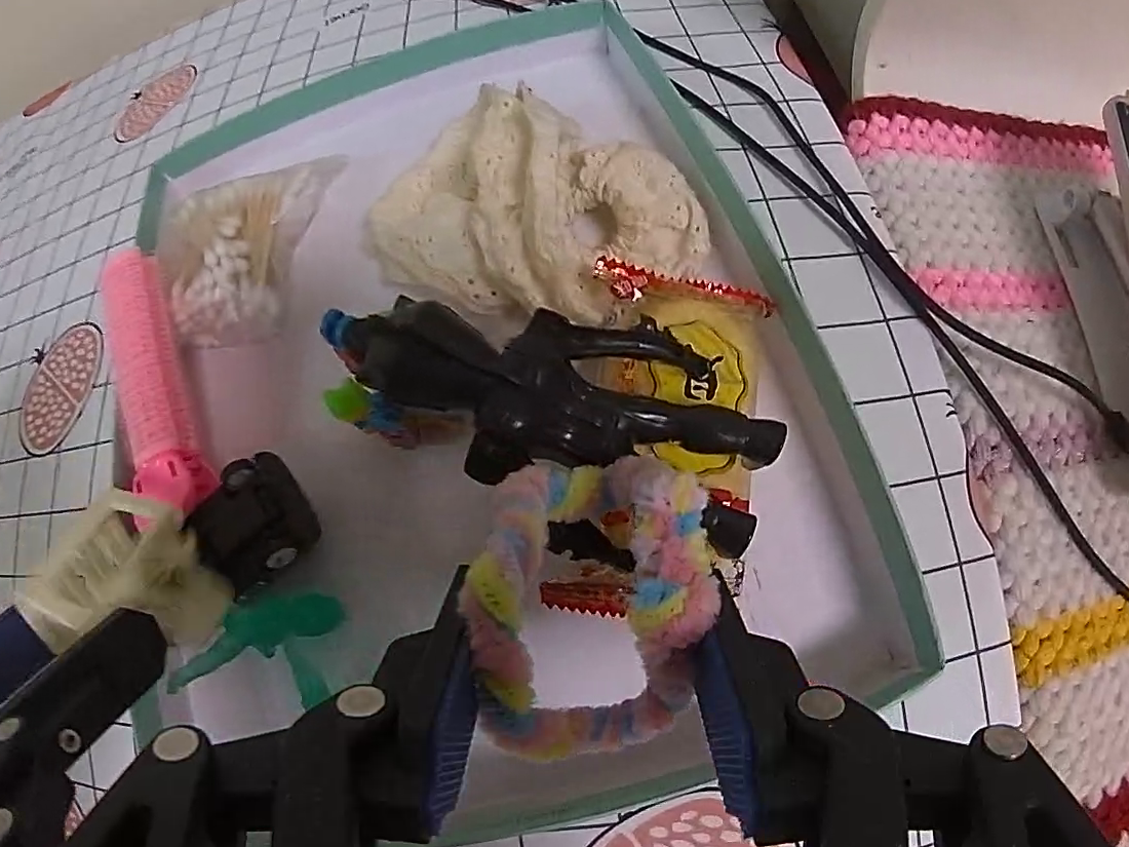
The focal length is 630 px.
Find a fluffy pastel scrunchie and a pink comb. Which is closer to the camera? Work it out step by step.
Fluffy pastel scrunchie: at (672, 609), depth ≈ 10.0 cm
Pink comb: at (170, 470), depth ≈ 17.2 cm
Compare the depths: 10.0 < 17.2
Answer: fluffy pastel scrunchie
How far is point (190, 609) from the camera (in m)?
0.138
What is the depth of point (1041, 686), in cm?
15.1
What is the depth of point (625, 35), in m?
0.237
